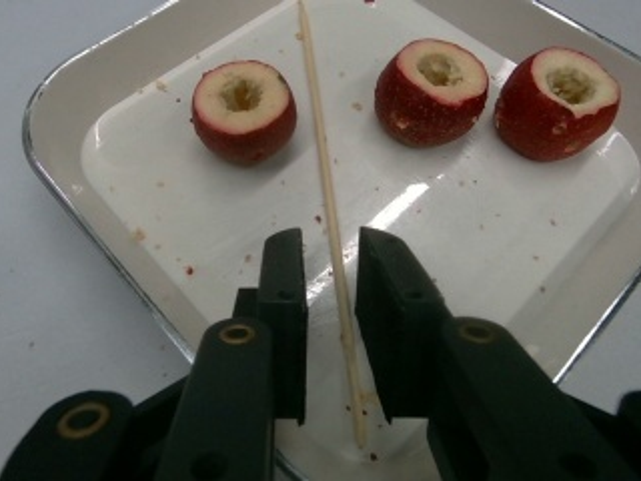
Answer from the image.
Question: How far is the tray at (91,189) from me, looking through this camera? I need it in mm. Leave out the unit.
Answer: 122

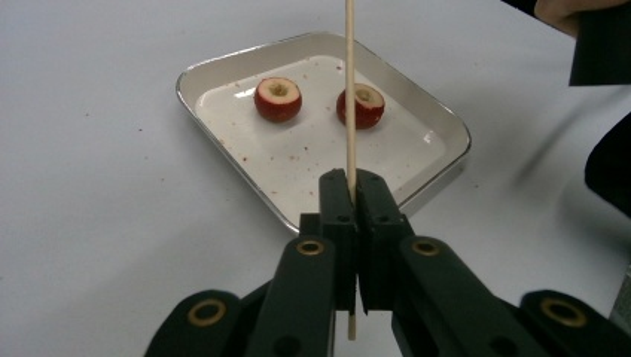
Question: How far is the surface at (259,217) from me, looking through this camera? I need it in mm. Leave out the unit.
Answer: 167

